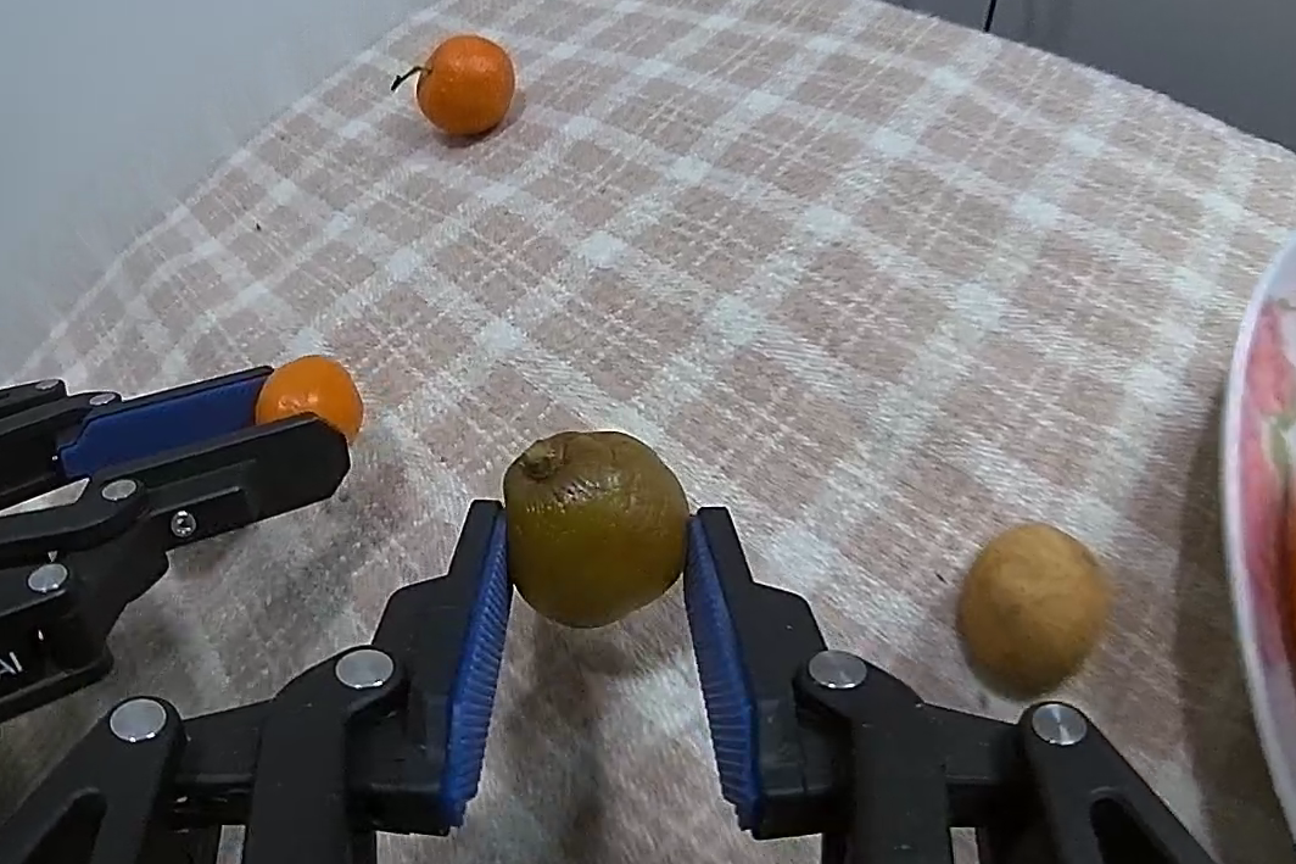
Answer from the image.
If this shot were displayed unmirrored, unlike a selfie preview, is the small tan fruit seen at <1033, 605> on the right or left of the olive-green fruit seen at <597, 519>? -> Right
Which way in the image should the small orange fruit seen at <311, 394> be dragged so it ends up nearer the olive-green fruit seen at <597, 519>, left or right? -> Right
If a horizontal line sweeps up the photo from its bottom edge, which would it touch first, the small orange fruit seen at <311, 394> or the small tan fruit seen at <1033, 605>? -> The small tan fruit
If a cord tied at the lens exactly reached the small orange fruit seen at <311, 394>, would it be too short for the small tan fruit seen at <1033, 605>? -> No
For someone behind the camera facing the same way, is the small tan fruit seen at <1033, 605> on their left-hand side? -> No
